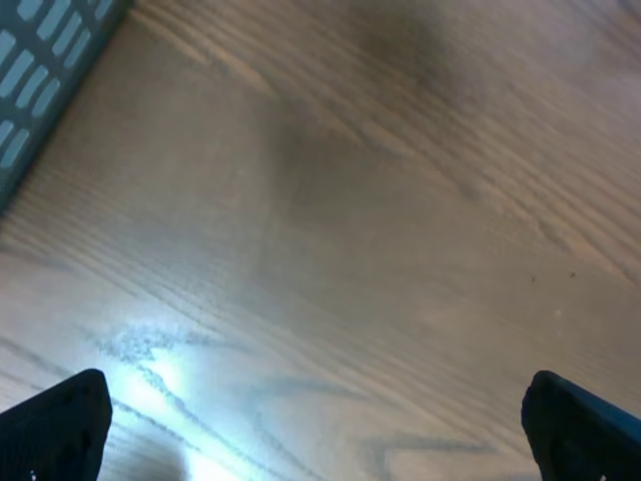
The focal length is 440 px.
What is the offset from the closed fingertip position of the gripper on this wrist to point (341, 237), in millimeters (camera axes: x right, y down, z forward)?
(18, -37, 248)

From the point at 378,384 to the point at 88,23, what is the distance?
0.321m

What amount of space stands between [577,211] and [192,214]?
32.3cm

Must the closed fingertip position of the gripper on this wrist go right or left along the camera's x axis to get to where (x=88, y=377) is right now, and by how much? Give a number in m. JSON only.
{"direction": "left", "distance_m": 0.046}

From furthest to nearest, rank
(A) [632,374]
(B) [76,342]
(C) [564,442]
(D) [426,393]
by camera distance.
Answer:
(A) [632,374] → (D) [426,393] → (B) [76,342] → (C) [564,442]

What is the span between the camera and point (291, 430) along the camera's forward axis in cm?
33.6

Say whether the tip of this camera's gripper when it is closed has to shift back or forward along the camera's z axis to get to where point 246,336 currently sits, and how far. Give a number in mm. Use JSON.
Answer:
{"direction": "forward", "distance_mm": 236}

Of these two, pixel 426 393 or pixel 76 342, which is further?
pixel 426 393

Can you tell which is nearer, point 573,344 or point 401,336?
point 401,336

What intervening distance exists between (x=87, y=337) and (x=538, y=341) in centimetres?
36.1

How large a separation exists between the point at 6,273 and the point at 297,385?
0.745 ft

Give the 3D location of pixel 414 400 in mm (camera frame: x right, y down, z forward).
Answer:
(76, 129, 351)

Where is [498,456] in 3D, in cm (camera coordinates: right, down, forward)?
(14.9, 18.1, 36.2)

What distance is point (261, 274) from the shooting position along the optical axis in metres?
0.333

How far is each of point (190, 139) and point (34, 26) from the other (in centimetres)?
12.8

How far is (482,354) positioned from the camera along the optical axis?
0.361 meters

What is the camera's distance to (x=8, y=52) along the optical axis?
202 mm

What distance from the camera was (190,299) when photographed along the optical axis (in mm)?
324

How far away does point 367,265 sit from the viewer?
34.6 cm

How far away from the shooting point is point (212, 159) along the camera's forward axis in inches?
12.92

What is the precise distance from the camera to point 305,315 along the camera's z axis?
33.8 cm

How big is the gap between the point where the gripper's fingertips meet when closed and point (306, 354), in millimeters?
249

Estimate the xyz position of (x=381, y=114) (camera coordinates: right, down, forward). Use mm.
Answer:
(49, -101, 349)

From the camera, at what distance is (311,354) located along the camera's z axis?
1.111 feet

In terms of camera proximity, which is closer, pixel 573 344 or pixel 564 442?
pixel 564 442

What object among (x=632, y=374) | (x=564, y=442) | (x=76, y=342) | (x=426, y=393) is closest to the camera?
(x=564, y=442)

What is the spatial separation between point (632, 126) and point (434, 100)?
187mm
